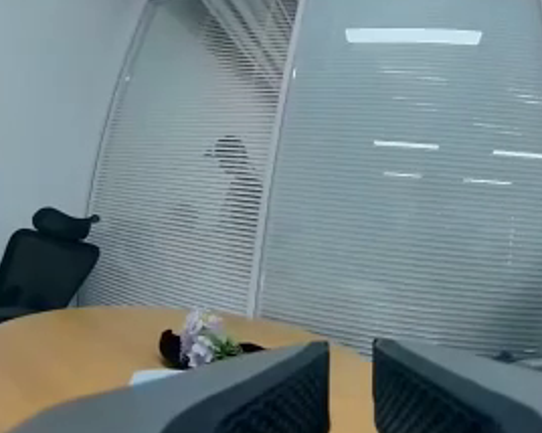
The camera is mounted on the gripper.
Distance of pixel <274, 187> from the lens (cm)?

approximately 123.6 cm

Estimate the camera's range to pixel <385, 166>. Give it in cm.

approximately 106.0 cm

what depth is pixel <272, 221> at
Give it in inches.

approximately 48.3 in

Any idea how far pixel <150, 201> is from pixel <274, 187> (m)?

approximately 0.664 m

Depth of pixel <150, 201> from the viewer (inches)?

approximately 59.6 in

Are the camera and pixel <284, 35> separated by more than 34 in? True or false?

true

